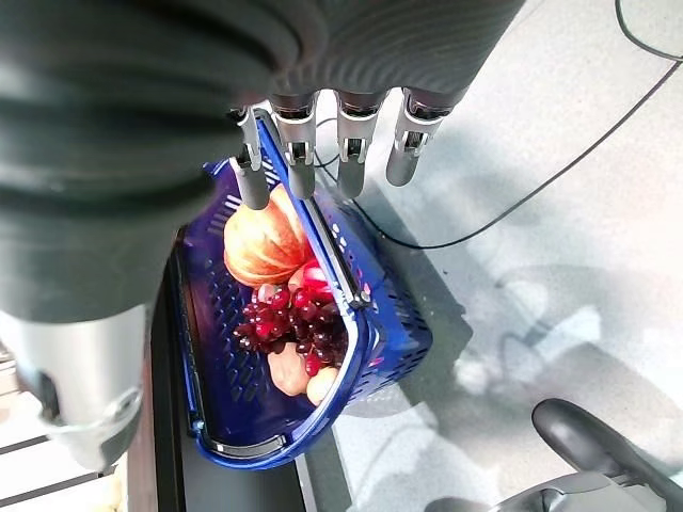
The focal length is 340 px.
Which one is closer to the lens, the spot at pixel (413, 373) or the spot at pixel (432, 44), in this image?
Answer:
The spot at pixel (432, 44)
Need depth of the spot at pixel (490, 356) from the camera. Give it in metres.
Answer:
0.589 m
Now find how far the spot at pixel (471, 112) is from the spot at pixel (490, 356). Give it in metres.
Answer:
0.474 m
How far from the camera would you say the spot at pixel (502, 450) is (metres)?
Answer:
0.567 m
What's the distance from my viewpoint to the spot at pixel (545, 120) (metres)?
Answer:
0.601 m
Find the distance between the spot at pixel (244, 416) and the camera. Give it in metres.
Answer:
0.492 m
